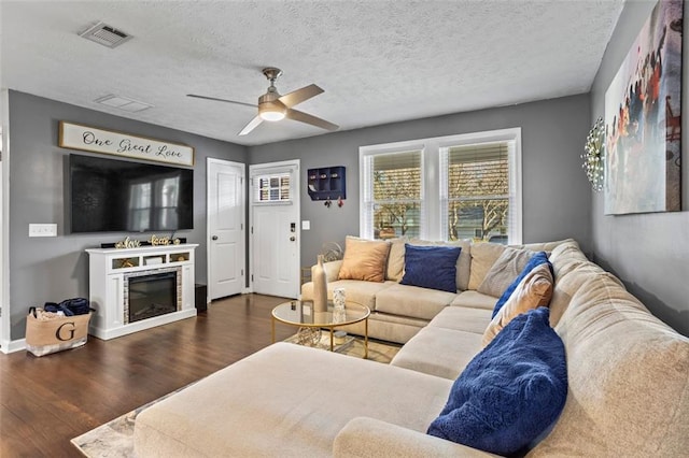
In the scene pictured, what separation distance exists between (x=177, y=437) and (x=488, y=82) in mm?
3378

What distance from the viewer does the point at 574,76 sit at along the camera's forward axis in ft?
9.96

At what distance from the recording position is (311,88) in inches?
98.1

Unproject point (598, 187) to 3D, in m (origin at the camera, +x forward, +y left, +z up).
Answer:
(2.81, -2.05, 0.33)

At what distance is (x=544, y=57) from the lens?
2674mm

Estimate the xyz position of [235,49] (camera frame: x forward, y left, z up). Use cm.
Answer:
(249, 78, 128)

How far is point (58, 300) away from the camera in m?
3.58

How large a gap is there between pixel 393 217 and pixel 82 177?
3.54 meters

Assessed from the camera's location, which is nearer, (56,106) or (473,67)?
(473,67)

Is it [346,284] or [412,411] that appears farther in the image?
[346,284]

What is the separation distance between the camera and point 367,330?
307cm

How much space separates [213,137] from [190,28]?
3.05 meters

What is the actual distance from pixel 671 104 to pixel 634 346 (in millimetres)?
1024

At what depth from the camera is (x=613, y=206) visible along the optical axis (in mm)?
2168

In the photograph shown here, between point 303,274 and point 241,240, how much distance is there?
1396 mm

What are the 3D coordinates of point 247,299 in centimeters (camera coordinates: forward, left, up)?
(530, 149, -108)

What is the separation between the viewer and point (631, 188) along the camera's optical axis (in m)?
1.72

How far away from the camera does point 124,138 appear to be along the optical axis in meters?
4.09

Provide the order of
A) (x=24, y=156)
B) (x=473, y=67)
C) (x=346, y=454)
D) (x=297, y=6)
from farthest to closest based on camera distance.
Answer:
(x=24, y=156) > (x=473, y=67) > (x=297, y=6) > (x=346, y=454)

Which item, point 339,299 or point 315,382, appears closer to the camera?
point 315,382

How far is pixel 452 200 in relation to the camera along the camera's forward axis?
163 inches

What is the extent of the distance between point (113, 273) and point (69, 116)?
5.63 ft

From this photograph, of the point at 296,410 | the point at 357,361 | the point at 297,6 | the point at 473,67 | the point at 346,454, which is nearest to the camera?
the point at 346,454
